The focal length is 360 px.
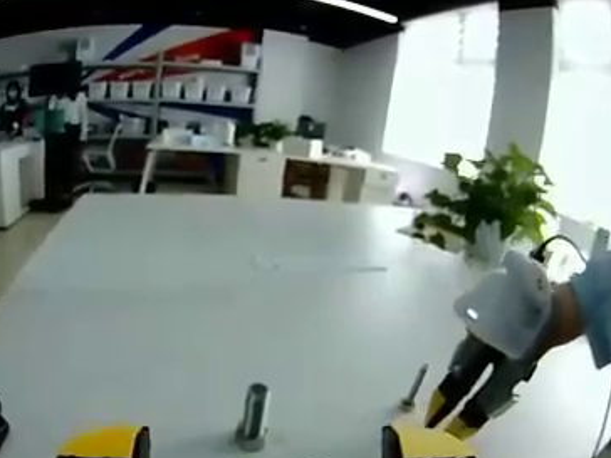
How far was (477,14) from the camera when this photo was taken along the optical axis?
2.93m

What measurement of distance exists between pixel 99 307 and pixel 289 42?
5.85m

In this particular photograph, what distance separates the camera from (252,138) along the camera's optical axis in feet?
11.72

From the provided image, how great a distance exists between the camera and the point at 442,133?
356.3cm

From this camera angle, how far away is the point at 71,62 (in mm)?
3005

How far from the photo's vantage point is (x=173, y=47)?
15.984ft

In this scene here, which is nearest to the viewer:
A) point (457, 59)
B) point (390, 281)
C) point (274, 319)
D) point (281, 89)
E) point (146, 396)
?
point (146, 396)

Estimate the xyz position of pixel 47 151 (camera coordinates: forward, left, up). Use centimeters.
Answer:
(314.0, 281.6, 96.6)

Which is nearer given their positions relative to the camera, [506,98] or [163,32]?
[506,98]

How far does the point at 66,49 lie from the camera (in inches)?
165.81

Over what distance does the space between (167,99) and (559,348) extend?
546.8 centimetres

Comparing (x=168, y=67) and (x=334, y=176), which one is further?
(x=168, y=67)

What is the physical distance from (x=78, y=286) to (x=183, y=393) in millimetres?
298

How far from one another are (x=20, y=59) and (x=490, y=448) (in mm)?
6726

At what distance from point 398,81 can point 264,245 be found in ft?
13.95

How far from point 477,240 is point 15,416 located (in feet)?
3.48

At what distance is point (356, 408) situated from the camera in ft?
1.14

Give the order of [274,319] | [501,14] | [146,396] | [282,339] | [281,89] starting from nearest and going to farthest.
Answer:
[146,396] < [282,339] < [274,319] < [501,14] < [281,89]

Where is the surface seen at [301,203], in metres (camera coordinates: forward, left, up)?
(1.242, 0.014, 0.088)

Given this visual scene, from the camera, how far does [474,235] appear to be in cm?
89.5

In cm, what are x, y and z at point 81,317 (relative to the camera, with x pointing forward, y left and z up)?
(40.1, 30.3, -11.5)

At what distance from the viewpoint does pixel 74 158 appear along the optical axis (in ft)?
11.69

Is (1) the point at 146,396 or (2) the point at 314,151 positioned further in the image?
(2) the point at 314,151
